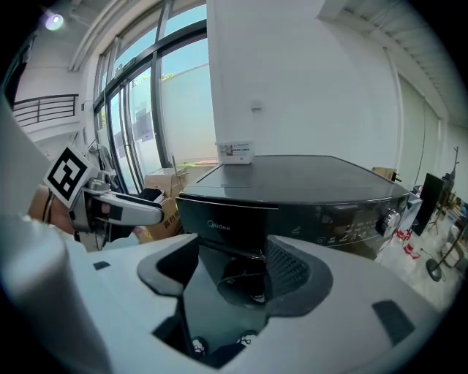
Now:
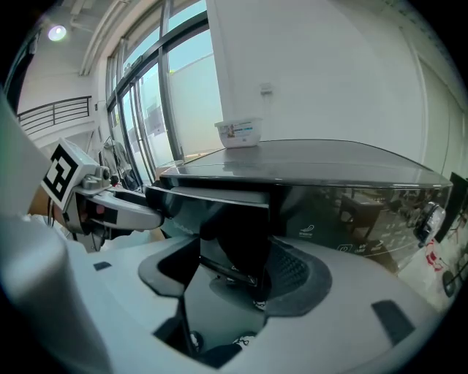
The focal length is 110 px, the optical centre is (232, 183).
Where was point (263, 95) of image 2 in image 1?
[253, 110]
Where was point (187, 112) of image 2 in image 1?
[177, 120]
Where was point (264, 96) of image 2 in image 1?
[254, 111]
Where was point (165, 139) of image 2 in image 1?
[153, 145]
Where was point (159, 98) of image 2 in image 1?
[150, 103]
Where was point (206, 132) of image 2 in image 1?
[196, 141]
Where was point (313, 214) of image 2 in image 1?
[299, 220]
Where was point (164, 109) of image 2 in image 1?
[155, 115]
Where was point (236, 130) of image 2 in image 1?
[235, 150]
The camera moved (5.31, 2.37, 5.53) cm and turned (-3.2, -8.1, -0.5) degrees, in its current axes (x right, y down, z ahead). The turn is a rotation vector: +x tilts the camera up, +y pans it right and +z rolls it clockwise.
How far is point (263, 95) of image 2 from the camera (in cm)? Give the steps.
Same point in image 1: (253, 110)
Lens distortion: too large to triangulate
Depth by eye ≈ 66.5 cm
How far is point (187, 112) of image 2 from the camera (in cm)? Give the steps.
Same point in image 1: (177, 120)
Lens distortion: too large to triangulate
Depth by eye ≈ 118.0 cm
